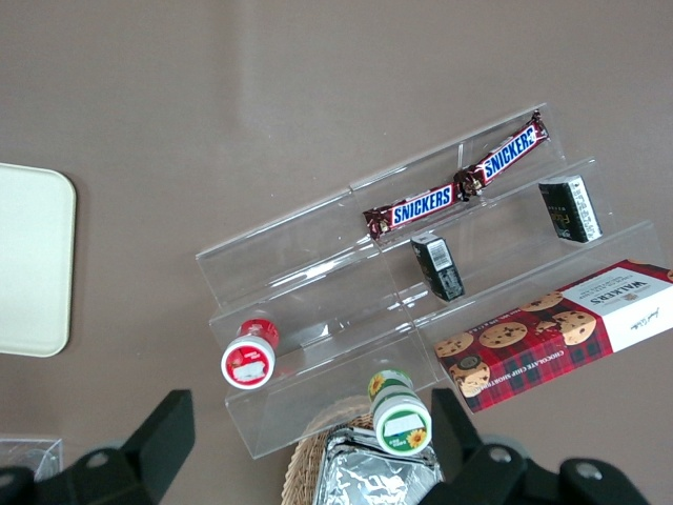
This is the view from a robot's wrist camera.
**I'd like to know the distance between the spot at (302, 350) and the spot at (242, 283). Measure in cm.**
That's roughly 12.6 centimetres.

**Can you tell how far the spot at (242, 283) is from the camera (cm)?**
It's 57.4 centimetres away.

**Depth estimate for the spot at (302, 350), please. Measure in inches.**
Its depth is about 23.0 inches.

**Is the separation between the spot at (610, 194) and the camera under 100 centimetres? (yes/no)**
yes

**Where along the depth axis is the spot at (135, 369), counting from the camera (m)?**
That's 0.584 metres.

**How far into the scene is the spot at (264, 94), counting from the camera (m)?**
The depth is 0.547 metres.

